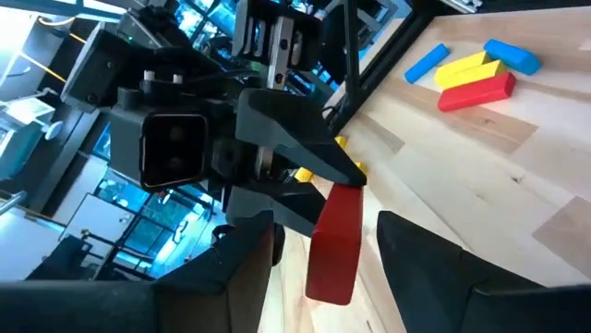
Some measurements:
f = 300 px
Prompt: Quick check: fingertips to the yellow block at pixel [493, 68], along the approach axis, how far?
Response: ~28.9 centimeters.

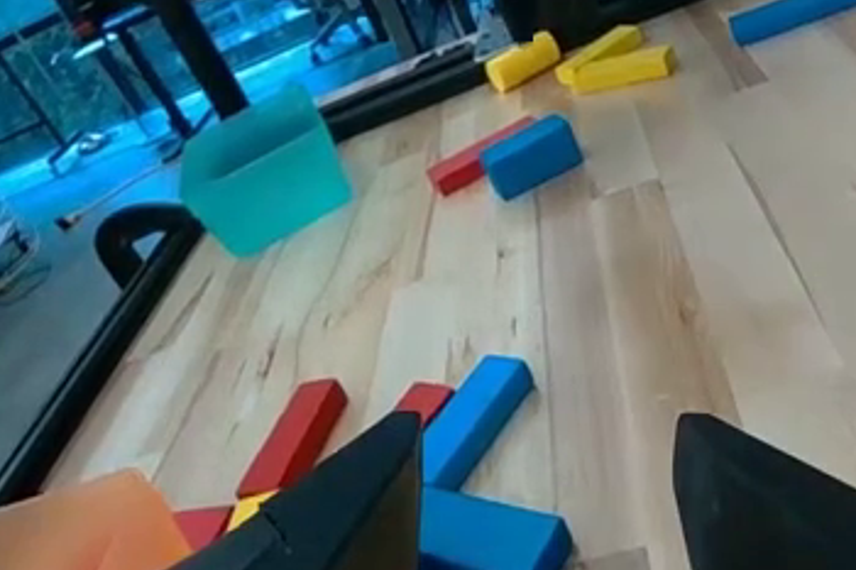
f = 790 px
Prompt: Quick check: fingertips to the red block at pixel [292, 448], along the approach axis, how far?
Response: ~24.2 centimeters.

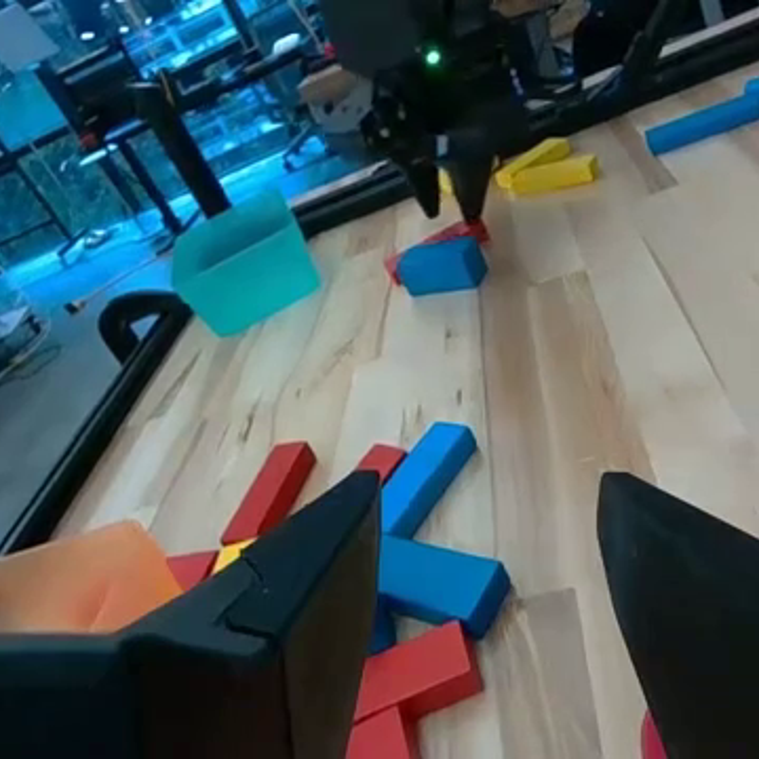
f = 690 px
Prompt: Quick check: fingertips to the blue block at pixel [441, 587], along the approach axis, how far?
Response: ~14.3 centimeters.

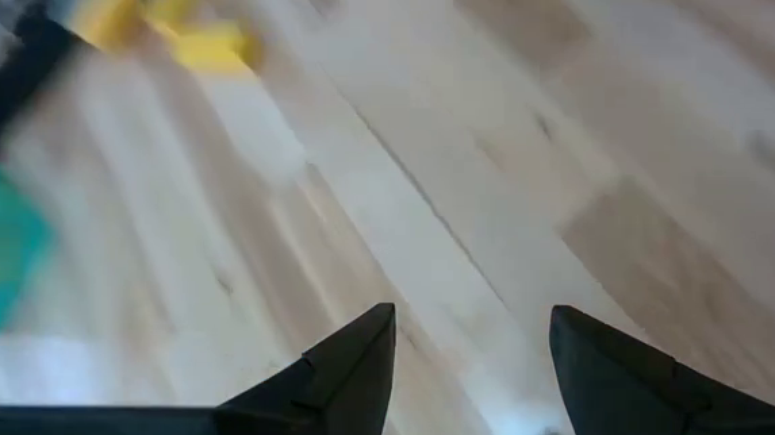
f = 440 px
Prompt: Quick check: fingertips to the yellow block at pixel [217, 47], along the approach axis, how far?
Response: ~26.6 centimeters.

